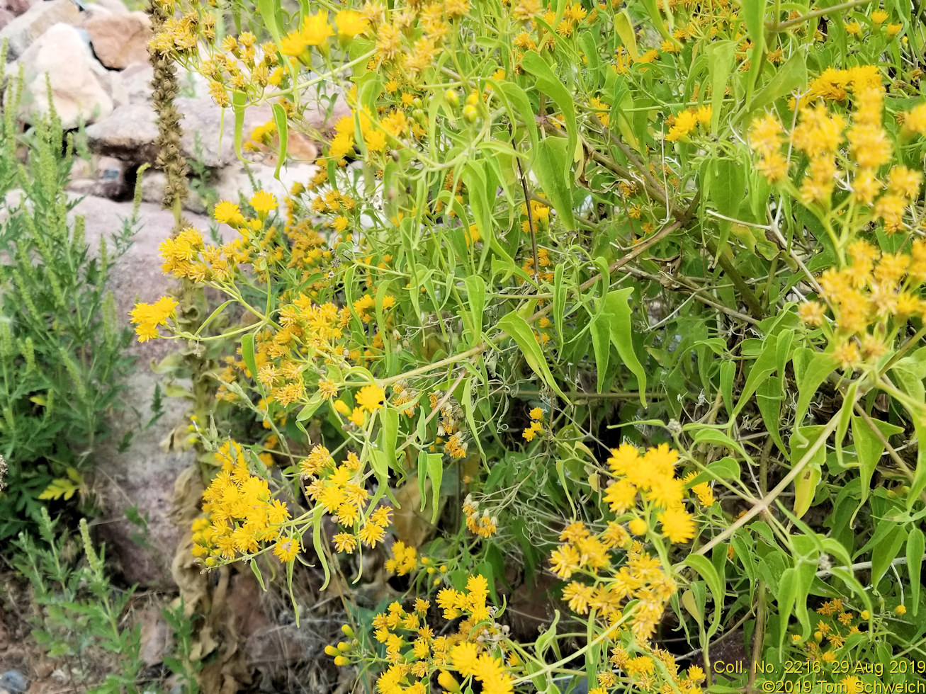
What's the depth of the green leaf at (x=557, y=95) in this frame in m?
about 0.536 m
In this photo, does the yellow flower cluster at (x=240, y=513) lie less than 0.3 m from the point the shot was taken from?
no
Range to the rock at (x=144, y=452) in m?
about 1.126 m
Pixel (x=113, y=442) and the light-colored stone at (x=195, y=124): which is further from the camera?
the light-colored stone at (x=195, y=124)
What is the distance between the camera and pixel (x=124, y=282) in m?
about 1.221 m
Pixel (x=644, y=577) and pixel (x=141, y=493): which is further from the camera?
pixel (x=141, y=493)
